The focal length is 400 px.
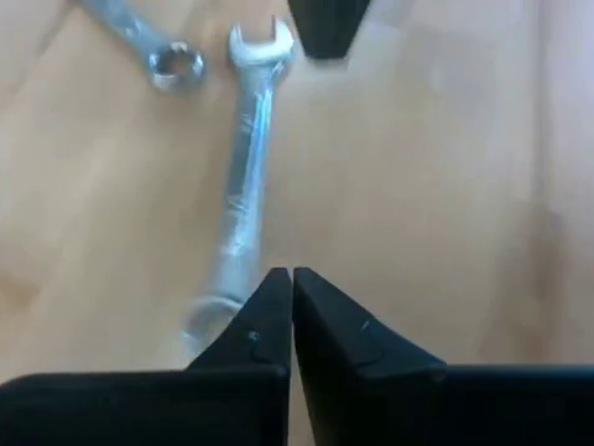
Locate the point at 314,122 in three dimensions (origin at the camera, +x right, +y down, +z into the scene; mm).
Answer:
(6, -37, 147)

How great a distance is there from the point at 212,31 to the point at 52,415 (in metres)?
0.155

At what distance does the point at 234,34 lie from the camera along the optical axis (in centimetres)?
15.4

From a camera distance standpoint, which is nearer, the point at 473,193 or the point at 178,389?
the point at 178,389

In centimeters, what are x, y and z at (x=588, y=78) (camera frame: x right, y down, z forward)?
(11.7, -5.8, 17.0)

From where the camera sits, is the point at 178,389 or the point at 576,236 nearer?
the point at 178,389

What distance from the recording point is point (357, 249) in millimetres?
131

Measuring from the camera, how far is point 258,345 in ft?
0.214

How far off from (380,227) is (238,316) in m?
0.072

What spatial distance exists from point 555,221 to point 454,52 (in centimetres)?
7.6

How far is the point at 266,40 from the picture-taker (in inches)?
6.19

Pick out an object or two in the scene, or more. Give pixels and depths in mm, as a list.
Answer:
- small silver wrench (245, 162): 136 mm

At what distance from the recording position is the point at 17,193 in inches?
4.84

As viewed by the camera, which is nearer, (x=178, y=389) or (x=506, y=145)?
(x=178, y=389)

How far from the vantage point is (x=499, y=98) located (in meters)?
0.161

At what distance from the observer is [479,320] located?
12.8 centimetres

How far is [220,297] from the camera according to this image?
11.9 centimetres

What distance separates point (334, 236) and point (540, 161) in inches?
3.27
